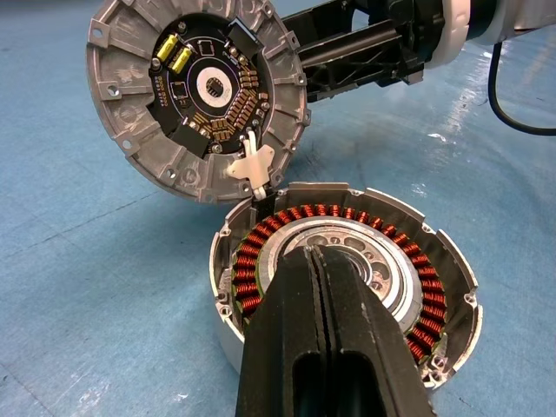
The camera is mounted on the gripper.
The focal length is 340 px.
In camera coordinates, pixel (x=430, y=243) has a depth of 0.139 meters.
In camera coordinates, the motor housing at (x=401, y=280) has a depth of 0.128 meters.
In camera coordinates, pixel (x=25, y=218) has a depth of 0.162 meters.
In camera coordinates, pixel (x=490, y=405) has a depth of 0.127 meters.
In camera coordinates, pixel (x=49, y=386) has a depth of 0.113 meters.
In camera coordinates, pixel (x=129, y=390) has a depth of 0.115 meters.
